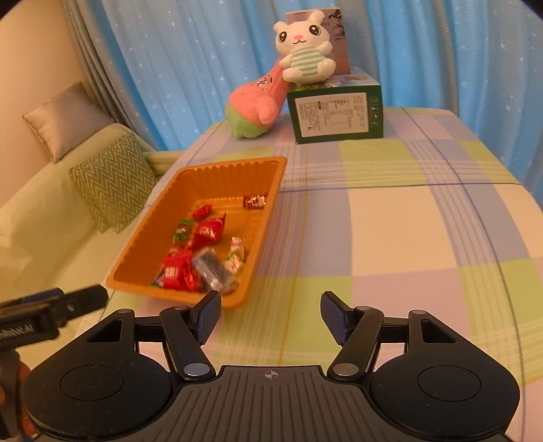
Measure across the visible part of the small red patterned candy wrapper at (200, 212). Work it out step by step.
True span ≈ 3.8 cm
Edge pixels: (194, 219), (209, 204)
Apparent span = √((209 - 194)² + (219 - 204)²) = 21 px
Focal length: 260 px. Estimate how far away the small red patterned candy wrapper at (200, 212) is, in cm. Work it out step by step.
Distance from the camera = focal length · true span / apparent span = 260 · 3.8 / 21 = 47.0 cm
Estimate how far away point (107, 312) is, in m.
0.343
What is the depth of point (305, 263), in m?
0.336
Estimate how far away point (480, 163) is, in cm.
38.4
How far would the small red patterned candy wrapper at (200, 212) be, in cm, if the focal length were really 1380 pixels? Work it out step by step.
Distance from the camera = focal length · true span / apparent span = 1380 · 3.8 / 21 = 249.7 cm
